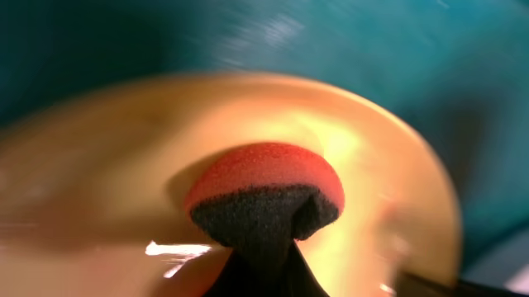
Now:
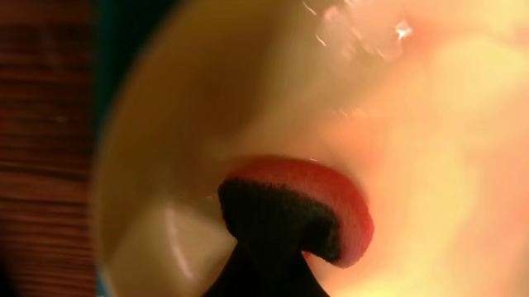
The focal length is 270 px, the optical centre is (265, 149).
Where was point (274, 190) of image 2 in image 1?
moved
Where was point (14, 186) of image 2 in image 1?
out of view
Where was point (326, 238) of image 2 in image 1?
moved
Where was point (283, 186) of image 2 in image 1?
moved
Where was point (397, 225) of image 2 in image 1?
out of view
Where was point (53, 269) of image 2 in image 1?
out of view
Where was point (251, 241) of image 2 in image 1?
on the gripper
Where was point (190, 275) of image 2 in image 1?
out of view
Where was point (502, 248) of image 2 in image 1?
out of view
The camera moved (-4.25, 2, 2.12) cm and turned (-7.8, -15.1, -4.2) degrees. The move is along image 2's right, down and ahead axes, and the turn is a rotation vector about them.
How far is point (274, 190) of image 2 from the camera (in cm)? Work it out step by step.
Same point in image 1: it moved, so can't triangulate
Depth ~ 8.1 cm
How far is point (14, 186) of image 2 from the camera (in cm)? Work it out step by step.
Same point in image 1: out of view, so can't triangulate
Depth ~ 8.6 cm
